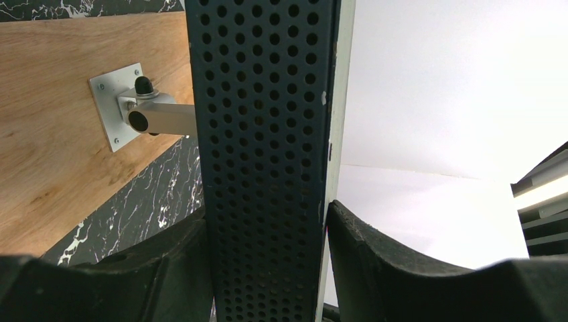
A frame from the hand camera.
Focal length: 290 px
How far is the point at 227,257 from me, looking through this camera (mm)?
The depth is 109 mm.
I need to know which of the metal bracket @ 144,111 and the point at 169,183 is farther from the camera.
I think the point at 169,183.
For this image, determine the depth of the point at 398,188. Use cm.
Looks like 109.4 cm.
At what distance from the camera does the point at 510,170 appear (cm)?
I'd estimate 98.6 cm.
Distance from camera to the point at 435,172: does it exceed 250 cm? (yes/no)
no
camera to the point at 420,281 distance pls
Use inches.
1.9 in from the camera.
